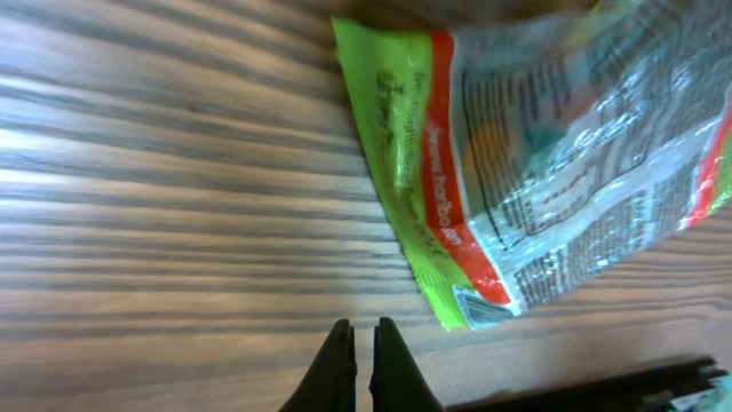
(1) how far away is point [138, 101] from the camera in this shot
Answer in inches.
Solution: 3.2 in
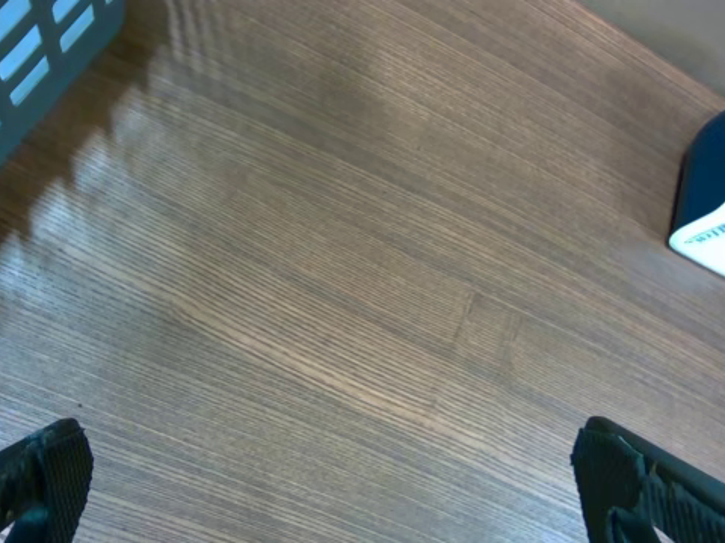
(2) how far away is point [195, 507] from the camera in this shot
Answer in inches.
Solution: 9.7 in
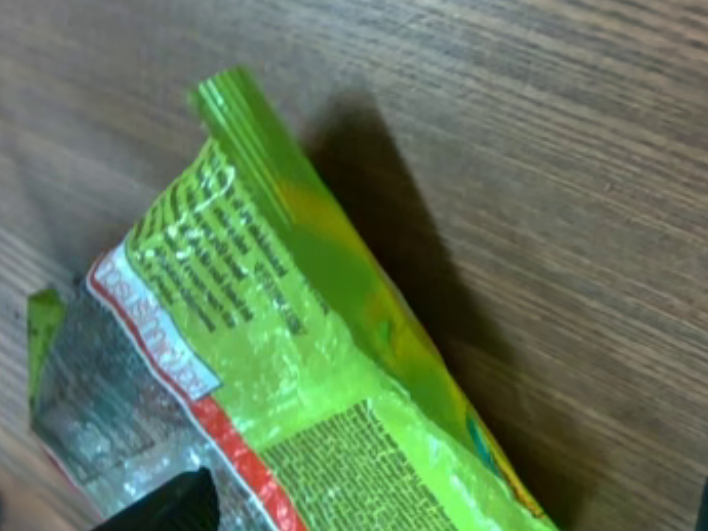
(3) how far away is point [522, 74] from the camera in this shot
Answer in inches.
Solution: 5.5 in
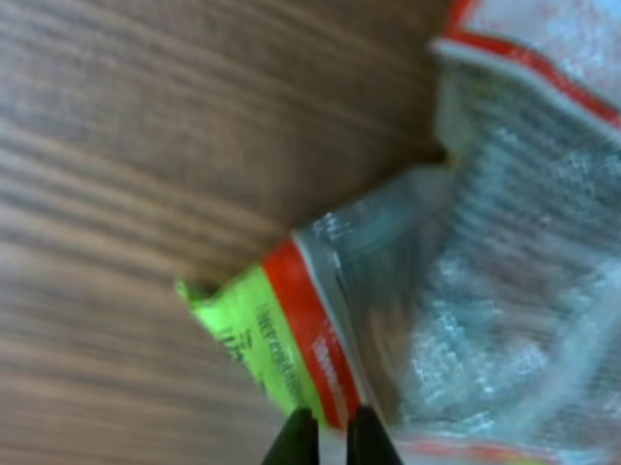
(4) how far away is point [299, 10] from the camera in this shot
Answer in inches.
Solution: 3.7 in
